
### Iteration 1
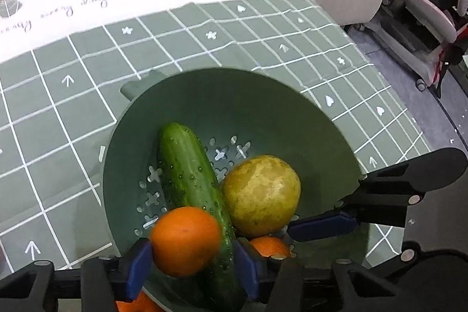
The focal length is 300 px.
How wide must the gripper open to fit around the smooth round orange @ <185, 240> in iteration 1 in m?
0.040 metres

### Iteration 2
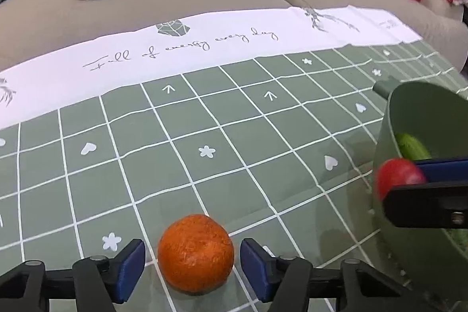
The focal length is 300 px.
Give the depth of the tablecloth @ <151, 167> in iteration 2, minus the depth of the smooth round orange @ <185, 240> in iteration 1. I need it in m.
0.096 metres
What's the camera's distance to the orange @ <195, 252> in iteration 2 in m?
0.159 metres
